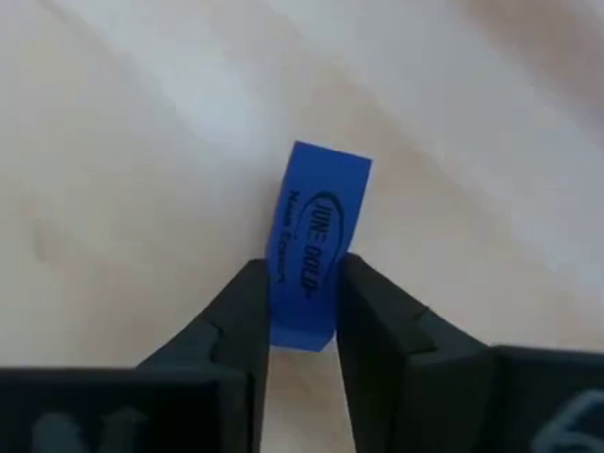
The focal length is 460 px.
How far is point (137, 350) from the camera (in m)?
0.112
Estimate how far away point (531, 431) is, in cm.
4.0
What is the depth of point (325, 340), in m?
0.105
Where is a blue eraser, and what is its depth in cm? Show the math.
Location: (315, 236)
Edge pixels: (288, 347), (331, 149)
Span in the image = sqrt((331 - 288)^2 + (347 - 149)^2) = 203 px
Actual span ≈ 4.7 cm
Distance = focal length * actual span / span in the image = 460 * 4.7 / 203 = 10.7 cm
